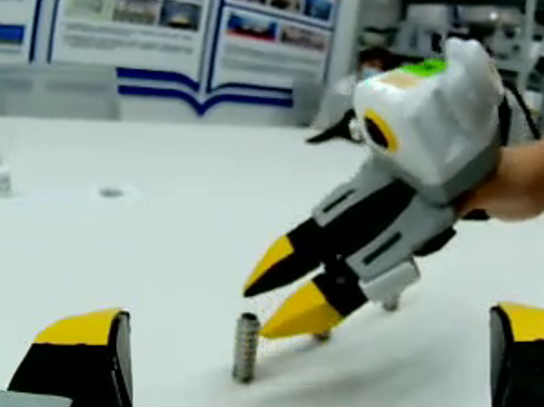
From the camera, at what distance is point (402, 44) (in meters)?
2.694

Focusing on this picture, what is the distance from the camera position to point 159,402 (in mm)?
225

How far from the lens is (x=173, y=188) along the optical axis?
24.27 inches

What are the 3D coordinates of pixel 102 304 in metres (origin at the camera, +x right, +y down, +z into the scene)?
(-0.147, 0.093, 0.309)

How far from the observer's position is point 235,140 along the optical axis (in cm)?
104.0

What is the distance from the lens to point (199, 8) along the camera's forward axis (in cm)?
210.5

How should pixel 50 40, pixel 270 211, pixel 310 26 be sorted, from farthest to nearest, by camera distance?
pixel 310 26, pixel 50 40, pixel 270 211

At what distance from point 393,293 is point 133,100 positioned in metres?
2.222

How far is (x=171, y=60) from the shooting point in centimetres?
216.2

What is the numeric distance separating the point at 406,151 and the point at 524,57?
218.5cm

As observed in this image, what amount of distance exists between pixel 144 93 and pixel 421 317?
2.156 m

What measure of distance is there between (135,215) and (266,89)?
2.250m

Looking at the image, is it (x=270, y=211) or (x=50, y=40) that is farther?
(x=50, y=40)

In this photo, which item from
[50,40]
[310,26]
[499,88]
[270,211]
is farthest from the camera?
[310,26]

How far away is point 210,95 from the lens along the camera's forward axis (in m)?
2.386

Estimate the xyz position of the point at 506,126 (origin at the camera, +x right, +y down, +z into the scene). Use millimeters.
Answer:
(1316, -389, 1848)

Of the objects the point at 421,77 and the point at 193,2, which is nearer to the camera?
the point at 421,77

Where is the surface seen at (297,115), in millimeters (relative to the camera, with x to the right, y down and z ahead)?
(178, -618, 2656)

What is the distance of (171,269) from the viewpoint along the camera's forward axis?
388 mm

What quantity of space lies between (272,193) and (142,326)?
405mm

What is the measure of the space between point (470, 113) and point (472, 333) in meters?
0.255

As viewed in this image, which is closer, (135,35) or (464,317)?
(464,317)

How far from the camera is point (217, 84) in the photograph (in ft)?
7.818
